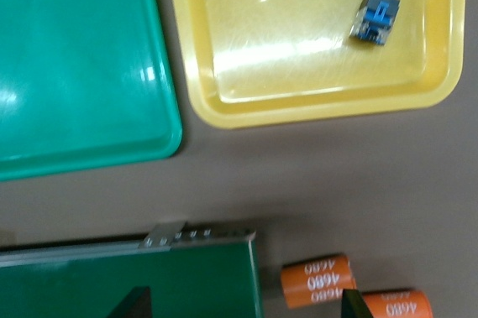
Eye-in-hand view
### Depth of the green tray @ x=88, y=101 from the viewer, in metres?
0.343 metres

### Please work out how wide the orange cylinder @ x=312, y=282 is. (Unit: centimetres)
4.6 centimetres

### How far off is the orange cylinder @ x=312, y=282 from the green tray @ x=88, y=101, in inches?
12.2 inches

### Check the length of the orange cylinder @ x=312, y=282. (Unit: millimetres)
76 millimetres

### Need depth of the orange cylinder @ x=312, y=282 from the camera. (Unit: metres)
0.356 metres

